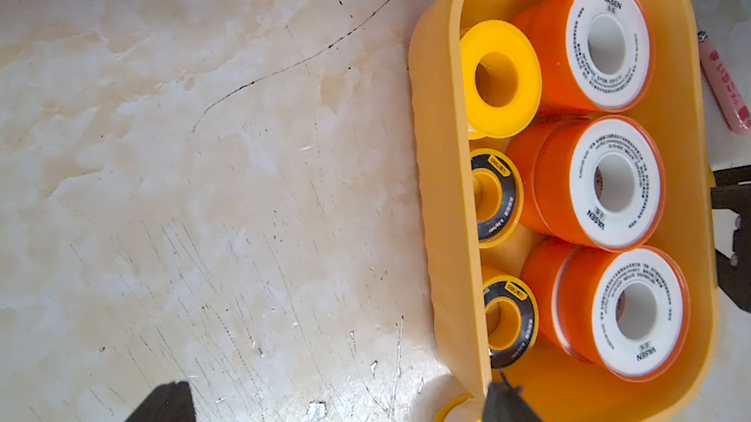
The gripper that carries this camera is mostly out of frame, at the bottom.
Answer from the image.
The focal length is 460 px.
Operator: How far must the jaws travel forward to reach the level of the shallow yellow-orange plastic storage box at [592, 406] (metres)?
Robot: 0.107 metres
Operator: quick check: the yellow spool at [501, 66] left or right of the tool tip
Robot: Right
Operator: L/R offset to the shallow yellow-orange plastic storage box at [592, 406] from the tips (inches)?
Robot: Right 5.8 inches
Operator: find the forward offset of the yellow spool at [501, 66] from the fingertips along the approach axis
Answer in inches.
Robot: 7.0 inches
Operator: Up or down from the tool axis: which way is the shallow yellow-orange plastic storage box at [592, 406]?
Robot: Down
